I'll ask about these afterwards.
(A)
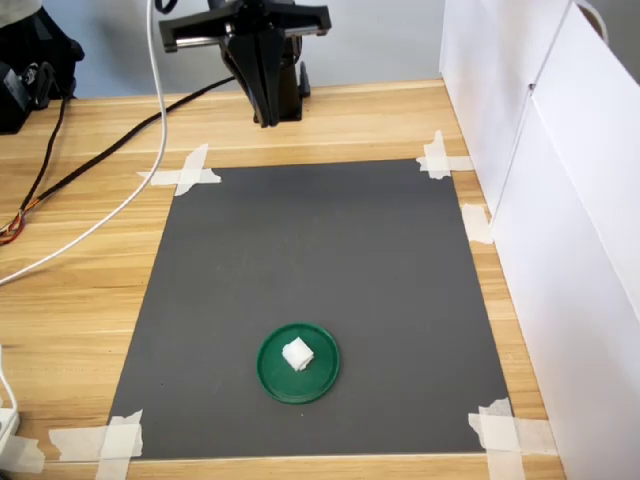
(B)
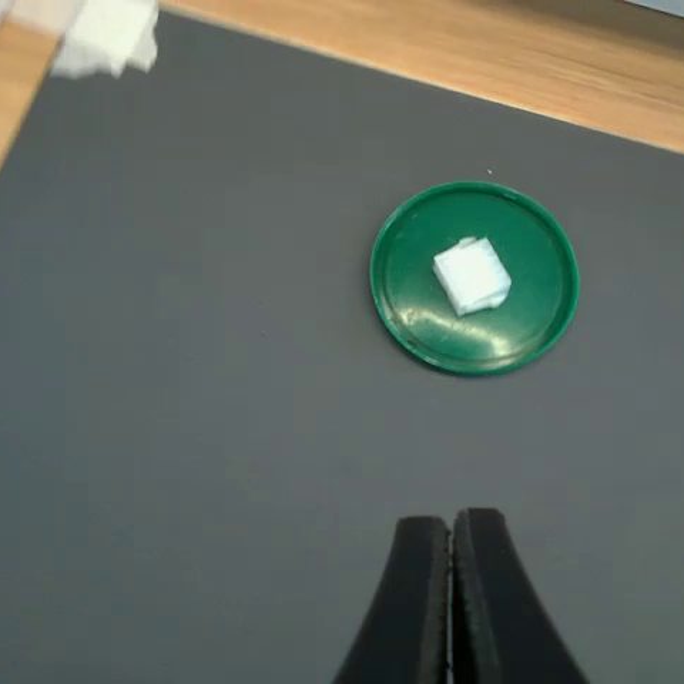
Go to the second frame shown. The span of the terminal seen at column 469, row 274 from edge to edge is 3cm.
